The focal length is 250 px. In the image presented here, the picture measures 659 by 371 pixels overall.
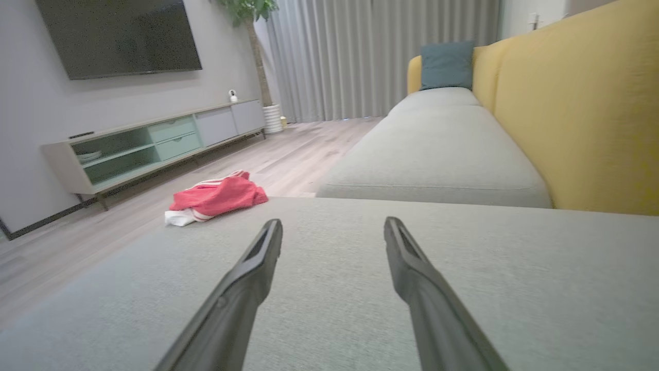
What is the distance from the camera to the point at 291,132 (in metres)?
3.44

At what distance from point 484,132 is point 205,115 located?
2.42m

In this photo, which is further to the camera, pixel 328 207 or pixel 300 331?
pixel 328 207

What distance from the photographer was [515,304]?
8.80 inches

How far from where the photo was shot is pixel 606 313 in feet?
0.66

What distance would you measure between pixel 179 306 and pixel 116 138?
7.507 ft

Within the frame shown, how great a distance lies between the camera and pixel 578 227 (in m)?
0.31

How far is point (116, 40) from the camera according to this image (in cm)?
192.7

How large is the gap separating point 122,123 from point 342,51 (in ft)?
9.06

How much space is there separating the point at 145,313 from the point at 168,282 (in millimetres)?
49

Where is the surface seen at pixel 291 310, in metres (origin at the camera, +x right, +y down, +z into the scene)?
(-0.040, 0.108, 0.261)

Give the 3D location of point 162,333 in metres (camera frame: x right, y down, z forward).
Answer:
(-0.181, 0.137, 0.269)

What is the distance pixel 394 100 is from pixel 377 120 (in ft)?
1.52

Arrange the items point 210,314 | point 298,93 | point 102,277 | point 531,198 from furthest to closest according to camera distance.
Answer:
1. point 298,93
2. point 531,198
3. point 102,277
4. point 210,314

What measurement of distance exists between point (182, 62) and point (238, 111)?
2.183 feet

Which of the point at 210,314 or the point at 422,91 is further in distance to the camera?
the point at 422,91

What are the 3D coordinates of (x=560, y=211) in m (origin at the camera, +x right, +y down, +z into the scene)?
(0.341, 0.006, 0.365)

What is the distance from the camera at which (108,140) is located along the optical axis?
187.2cm

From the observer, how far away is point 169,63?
7.672 feet

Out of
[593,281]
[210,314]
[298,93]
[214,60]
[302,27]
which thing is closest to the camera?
[210,314]

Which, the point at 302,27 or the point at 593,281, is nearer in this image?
the point at 593,281

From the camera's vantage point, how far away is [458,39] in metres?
2.94

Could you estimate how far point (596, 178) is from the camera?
1.419 feet
